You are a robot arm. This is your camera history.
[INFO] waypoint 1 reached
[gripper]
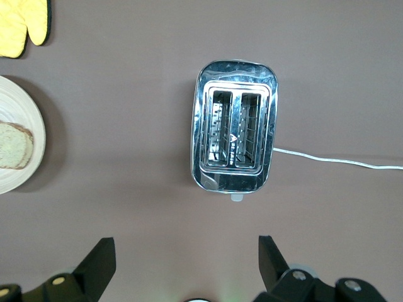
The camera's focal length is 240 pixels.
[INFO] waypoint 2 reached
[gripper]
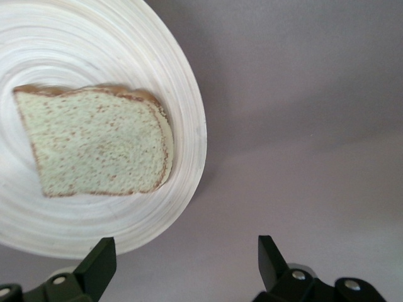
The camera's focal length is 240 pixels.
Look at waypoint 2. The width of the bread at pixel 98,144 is 14 centimetres.
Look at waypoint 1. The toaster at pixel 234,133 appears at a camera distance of 45 centimetres.
